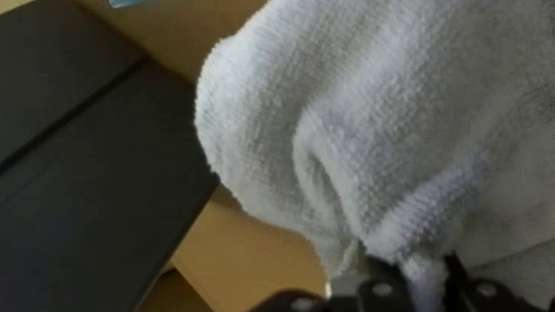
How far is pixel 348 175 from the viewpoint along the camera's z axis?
5.29 inches

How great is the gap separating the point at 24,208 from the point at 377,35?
0.248 meters

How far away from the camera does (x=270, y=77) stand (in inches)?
5.49

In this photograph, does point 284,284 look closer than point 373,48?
No

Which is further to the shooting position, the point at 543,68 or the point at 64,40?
the point at 64,40

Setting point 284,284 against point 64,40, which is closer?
point 64,40

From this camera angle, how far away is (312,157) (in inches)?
5.54

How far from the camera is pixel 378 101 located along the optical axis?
13.2cm

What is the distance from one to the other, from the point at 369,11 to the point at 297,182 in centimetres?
4.6

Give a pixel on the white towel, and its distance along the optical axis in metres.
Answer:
(433, 94), 0.130 metres

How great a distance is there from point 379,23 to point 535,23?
37mm

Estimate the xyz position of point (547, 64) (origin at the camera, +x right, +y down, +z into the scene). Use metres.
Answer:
(0.064, -0.022, 0.135)

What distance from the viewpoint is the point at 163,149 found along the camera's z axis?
0.395 meters

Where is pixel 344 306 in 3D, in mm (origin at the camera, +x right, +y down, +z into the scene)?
(15, 35, 127)

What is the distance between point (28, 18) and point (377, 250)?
1.199 feet

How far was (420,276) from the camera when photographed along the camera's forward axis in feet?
0.429

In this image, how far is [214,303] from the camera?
624mm

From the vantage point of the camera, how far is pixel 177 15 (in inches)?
17.16
